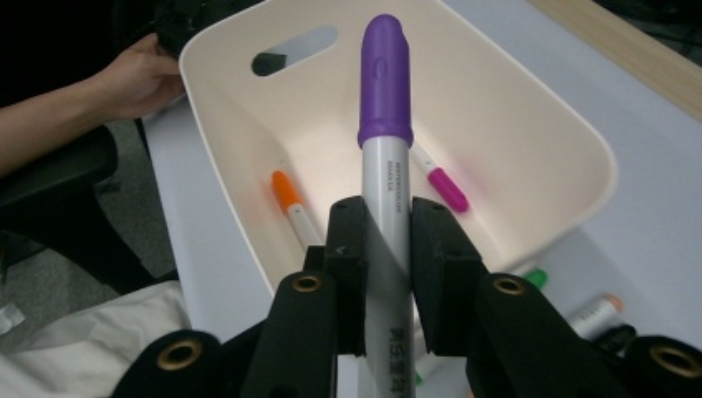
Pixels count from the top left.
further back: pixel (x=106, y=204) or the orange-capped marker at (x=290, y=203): pixel (x=106, y=204)
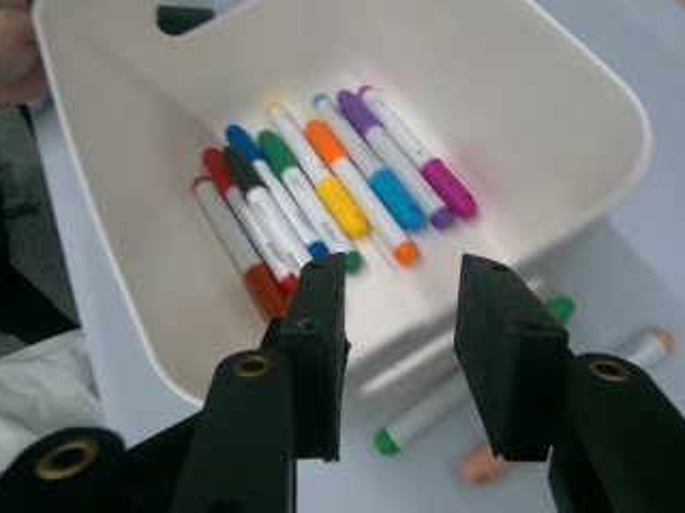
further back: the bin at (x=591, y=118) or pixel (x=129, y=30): pixel (x=129, y=30)
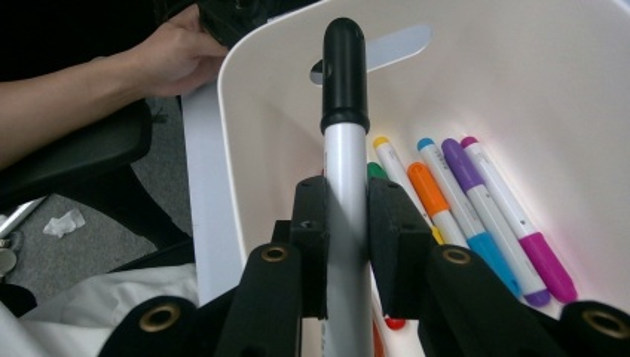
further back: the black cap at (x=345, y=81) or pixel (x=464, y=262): black cap at (x=345, y=81)
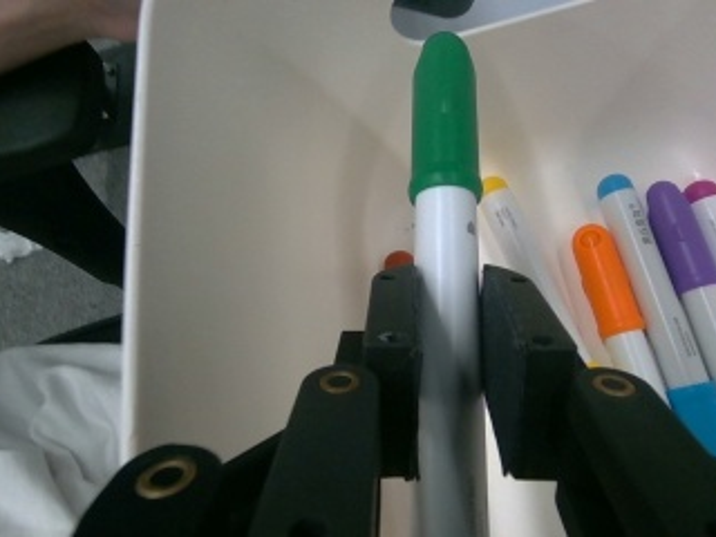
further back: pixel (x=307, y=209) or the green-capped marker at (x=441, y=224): pixel (x=307, y=209)
